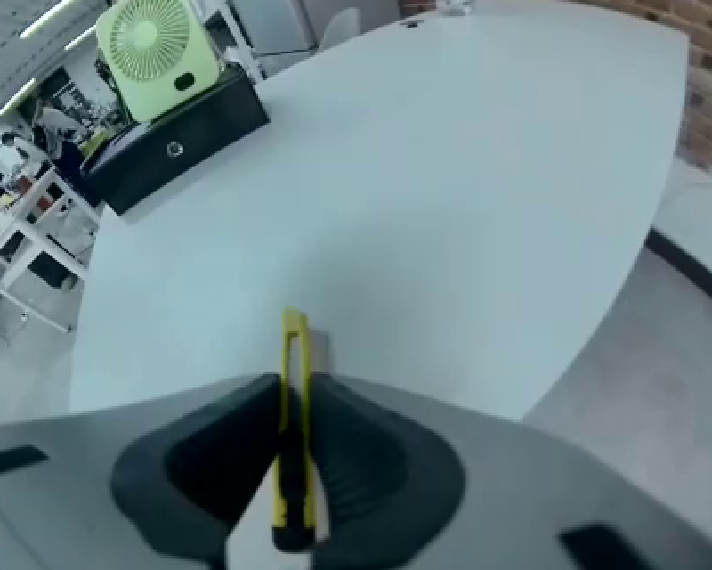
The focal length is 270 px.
Query: Find any table and give the pixel. If something is missing from the image, reply "N/A".
Result: (476, 171)
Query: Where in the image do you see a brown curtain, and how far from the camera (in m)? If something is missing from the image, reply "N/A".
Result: N/A
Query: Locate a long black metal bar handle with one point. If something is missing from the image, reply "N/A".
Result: N/A
Query: I'm wondering how far the spot at pixel (367, 212) is from the spot at pixel (524, 323).
Result: 0.111 meters
